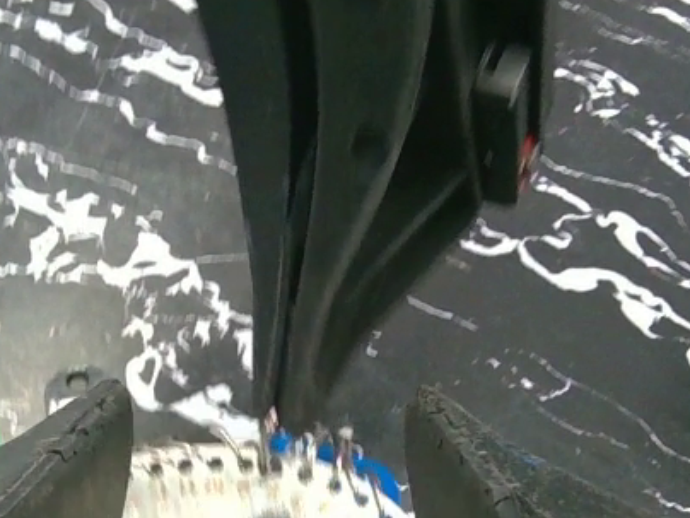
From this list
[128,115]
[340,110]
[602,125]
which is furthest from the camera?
[602,125]

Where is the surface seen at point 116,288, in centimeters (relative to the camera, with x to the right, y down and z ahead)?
(-8.1, 1.0, 25.5)

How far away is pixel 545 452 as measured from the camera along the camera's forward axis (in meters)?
0.253

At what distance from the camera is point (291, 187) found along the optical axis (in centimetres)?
16.0

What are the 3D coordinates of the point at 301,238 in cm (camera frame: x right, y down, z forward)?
(-1.0, -0.4, 16.7)

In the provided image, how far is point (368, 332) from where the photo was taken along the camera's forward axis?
0.638 ft

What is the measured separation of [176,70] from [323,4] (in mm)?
228

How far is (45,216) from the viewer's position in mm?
268

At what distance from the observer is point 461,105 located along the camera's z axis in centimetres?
16.2

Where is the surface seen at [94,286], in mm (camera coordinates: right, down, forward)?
(-88, 10, 252)

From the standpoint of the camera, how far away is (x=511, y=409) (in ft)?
0.858

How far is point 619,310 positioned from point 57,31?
10.95 inches

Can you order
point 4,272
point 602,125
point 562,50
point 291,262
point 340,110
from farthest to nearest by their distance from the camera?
point 562,50 → point 602,125 → point 4,272 → point 291,262 → point 340,110

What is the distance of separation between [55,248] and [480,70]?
167mm

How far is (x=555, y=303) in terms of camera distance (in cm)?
30.2

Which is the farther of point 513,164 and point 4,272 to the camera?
point 4,272

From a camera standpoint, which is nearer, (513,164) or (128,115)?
(513,164)

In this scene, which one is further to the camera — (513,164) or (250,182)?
(513,164)

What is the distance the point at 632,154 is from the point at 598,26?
0.118m

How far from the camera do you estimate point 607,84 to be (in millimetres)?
421

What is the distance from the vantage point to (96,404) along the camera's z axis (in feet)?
0.395

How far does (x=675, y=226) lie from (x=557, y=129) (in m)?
0.074

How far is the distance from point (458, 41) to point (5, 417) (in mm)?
167
